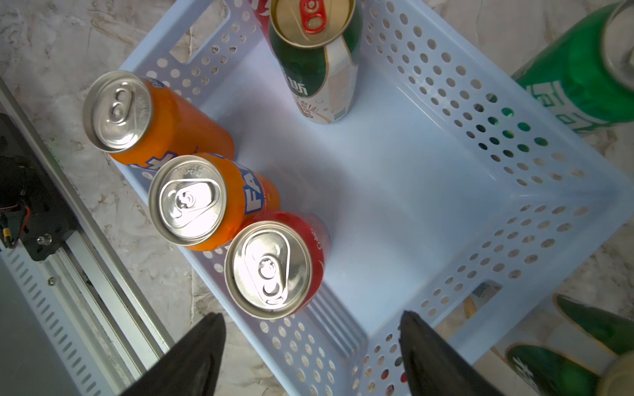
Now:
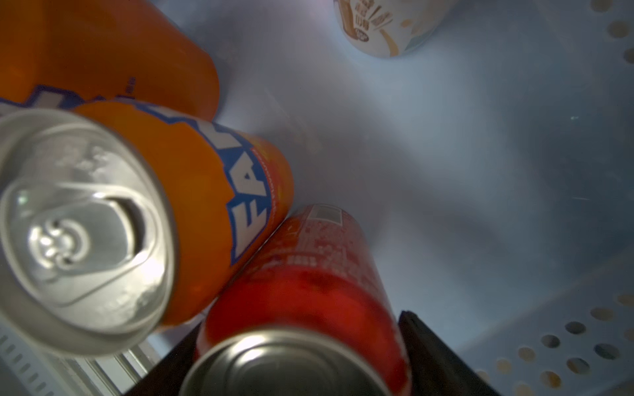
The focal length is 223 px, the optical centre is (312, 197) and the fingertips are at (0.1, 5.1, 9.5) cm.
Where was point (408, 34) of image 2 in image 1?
[331, 113]
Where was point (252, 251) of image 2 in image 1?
[253, 218]
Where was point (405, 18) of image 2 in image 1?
[324, 108]
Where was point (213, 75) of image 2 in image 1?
[231, 141]
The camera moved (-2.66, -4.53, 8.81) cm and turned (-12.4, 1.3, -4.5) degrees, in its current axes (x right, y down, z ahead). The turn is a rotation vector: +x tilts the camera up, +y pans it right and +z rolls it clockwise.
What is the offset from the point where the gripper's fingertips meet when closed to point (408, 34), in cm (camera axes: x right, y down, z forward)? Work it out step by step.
Match in image 1: (331, 113)
Lens distortion: small
Corrected for the turn = (331, 113) rotated by (12.4, -1.3, 4.5) degrees = (337, 54)
Parallax in x = 337 - 408 = -71 px
Pixels from centre = 337 - 312 = 25 px
Depth = (focal length * move right - pixels from centre * move ahead) / parallax = (223 * (-2.66) - 25 * 8.81) / (-71) = (-593.18 - 220.25) / (-71) = -813.43 / (-71) = 11.5 cm
Right of the camera ~ 5.0 cm
Down from the camera ~ -7.8 cm
From the fingertips = (right, down, depth) - fingertips = (5.0, -7.8, 11.5) - (0.1, 5.1, 9.5) = (4.9, -12.9, 2.0) cm
Between the fingers? no
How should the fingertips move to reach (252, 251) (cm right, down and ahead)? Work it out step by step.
Match in image 1: (253, 218)
Lens distortion: small
Corrected for the turn = (253, 218) rotated by (12.4, -1.3, 4.5) degrees = (248, 165)
Parallax in y = 165 - 251 = -86 px
Pixels from centre = 165 - 197 = -32 px
Depth = (focal length * move down - pixels from centre * move ahead) / parallax = (223 * (-4.53) - (-32) * 8.81) / (-86) = (-1010.19 - (-281.92)) / (-86) = -728.27 / (-86) = 8.5 cm
Right of the camera ~ -2.3 cm
Down from the camera ~ 1.9 cm
From the fingertips = (right, down, depth) - fingertips = (-2.3, 1.9, 8.5) - (0.1, 5.1, 9.5) = (-2.4, -3.2, -1.0) cm
Between the fingers? no
